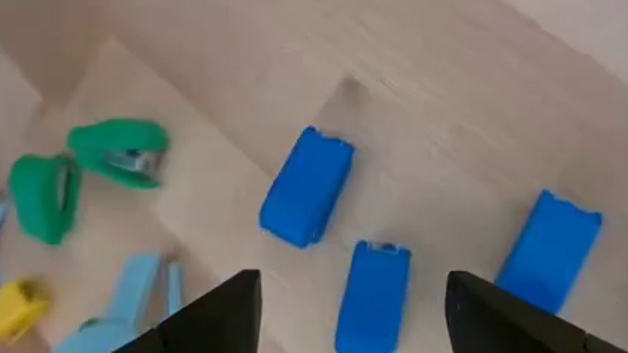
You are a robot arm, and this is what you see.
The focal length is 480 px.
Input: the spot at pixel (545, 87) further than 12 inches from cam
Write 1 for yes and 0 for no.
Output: 0
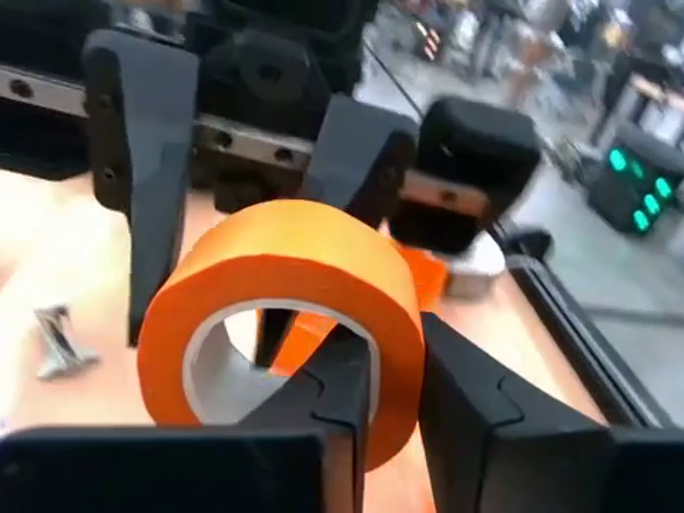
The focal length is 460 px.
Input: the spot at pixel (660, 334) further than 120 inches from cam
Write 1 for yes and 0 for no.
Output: 0
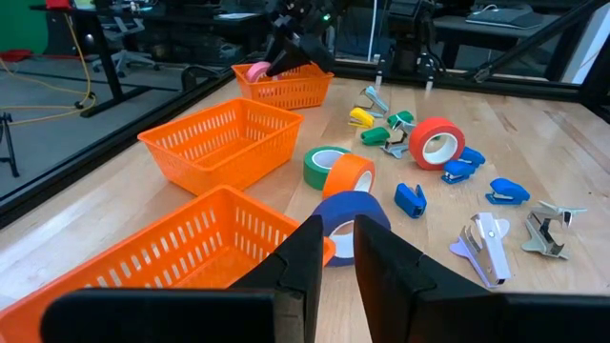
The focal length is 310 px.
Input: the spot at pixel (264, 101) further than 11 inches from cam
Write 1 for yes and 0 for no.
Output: 1
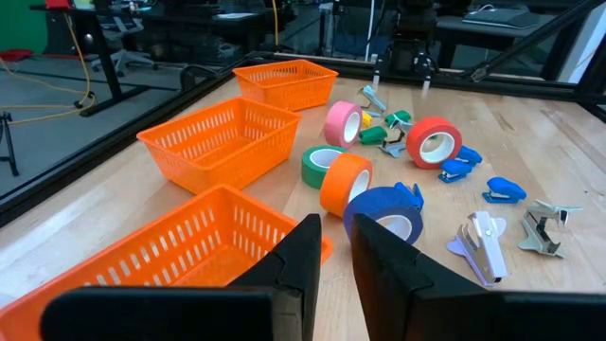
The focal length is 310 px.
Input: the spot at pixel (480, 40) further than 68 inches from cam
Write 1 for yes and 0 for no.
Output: 0
